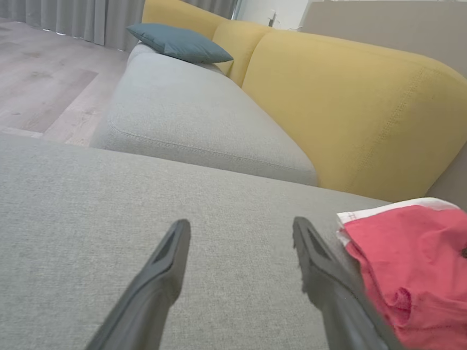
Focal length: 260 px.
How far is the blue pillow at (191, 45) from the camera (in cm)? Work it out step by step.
True size ≈ 65.1 cm
Edge pixels: (126, 28), (232, 57)
Size in pixels = √((232 − 126)² + (57 − 28)²) = 110 px
Depth = focal length × true size ÷ size in pixels = 260 × 65.1 ÷ 110 = 153.9 cm
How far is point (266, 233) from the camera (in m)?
0.299
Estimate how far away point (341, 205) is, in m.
0.446
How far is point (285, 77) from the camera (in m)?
1.053
